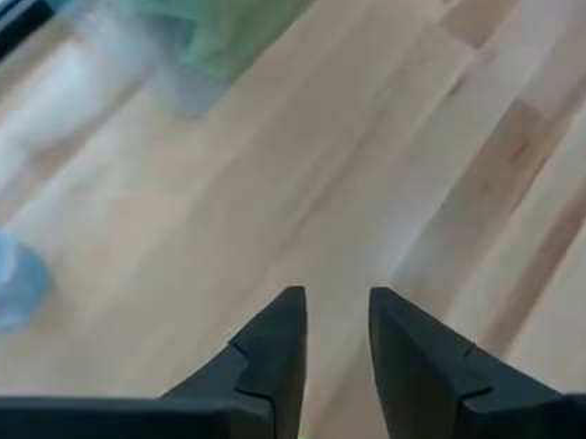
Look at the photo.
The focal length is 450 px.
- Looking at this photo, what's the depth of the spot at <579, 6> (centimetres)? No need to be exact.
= 37
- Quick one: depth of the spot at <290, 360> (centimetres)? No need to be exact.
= 7
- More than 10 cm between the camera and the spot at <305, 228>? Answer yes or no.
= yes
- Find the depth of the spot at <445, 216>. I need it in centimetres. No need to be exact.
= 31
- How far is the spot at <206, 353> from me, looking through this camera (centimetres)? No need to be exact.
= 28
